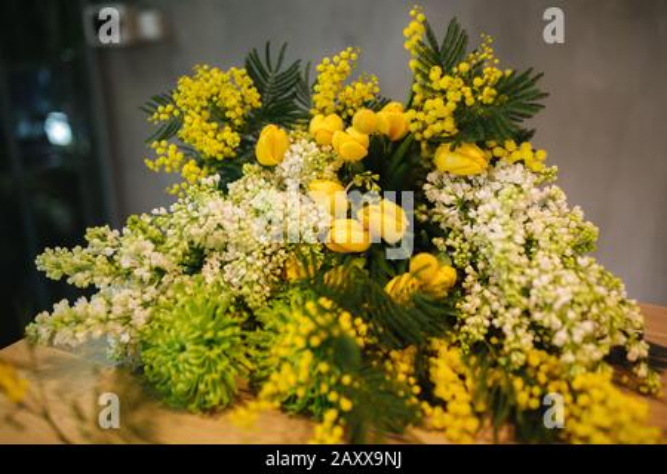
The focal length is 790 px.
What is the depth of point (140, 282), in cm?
72.4
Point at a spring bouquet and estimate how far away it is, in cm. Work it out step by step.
Pixel: (365, 256)
Opposite edges: (45, 252), (636, 310)
Size in the image = sqrt((636 - 45)^2 + (310 - 252)^2) = 594 px
True size: about 53.5 cm
Depth = focal length * true size / size in the image = 790 * 53.5 / 594 = 71.2 cm
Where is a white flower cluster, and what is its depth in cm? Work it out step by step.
Pixel: (188, 248)
Opposite edges: (28, 328), (337, 165)
Size in the image = sqrt((337 - 28)^2 + (328 - 165)^2) = 349 px
True size: about 32.1 cm
Depth = focal length * true size / size in the image = 790 * 32.1 / 349 = 72.7 cm
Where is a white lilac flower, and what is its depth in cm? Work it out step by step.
Pixel: (529, 268)
Opposite edges: (443, 174), (642, 369)
Size in the image = sqrt((642 - 443)^2 + (369 - 174)^2) = 279 px
True size: about 24.1 cm
Depth = focal length * true size / size in the image = 790 * 24.1 / 279 = 68.2 cm
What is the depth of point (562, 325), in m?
0.64
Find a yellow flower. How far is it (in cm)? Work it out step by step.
Pixel: (461, 159)
Opposite edges: (435, 159), (488, 163)
Size in the image = sqrt((488 - 435)^2 + (163 - 159)^2) = 53 px
True size: about 4.9 cm
Depth = focal length * true size / size in the image = 790 * 4.9 / 53 = 73.0 cm
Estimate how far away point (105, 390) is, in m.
0.71
